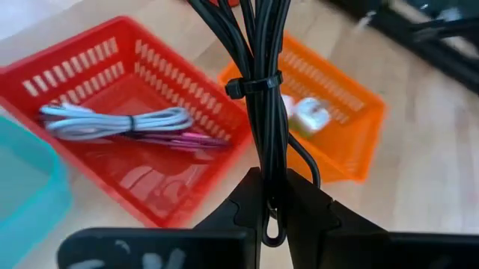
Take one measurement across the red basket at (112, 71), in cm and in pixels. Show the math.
Real size ~ 15.3 cm
Edges: (51, 47), (215, 183)
Size in the image = sqrt((215 - 51)**2 + (183 - 47)**2) = 213 px
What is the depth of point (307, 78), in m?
0.277
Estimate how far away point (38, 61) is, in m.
0.165
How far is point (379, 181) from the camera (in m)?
0.282
